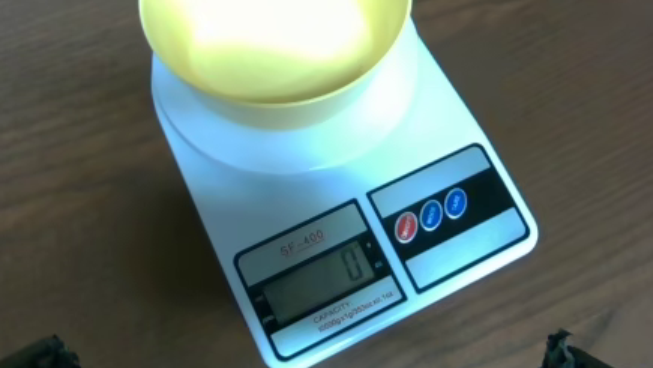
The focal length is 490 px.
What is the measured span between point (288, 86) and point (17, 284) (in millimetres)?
174

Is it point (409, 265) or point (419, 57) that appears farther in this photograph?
point (419, 57)

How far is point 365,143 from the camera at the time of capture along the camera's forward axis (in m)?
0.243

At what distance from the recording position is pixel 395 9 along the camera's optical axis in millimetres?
223

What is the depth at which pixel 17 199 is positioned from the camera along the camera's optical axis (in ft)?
0.860

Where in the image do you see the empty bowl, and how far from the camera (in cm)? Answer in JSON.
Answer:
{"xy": [276, 6], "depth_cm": 25.9}

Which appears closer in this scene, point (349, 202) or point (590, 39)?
point (349, 202)

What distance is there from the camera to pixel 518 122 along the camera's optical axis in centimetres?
29.0

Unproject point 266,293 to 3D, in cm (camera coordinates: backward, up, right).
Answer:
(-22.8, -5.2, -2.8)

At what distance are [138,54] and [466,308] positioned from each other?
0.241 metres

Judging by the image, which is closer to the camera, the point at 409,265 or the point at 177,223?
the point at 409,265

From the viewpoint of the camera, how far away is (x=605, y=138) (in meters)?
0.287

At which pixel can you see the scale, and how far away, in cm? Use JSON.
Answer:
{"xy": [452, 110], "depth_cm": 26.6}

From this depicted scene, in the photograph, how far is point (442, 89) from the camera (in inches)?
10.64

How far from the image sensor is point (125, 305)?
24.2 centimetres

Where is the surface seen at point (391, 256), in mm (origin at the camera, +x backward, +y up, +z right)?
(-239, -35, 31)

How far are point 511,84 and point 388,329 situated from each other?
0.543ft

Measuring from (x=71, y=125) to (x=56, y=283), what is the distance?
0.304 ft

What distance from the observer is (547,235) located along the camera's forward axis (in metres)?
0.264
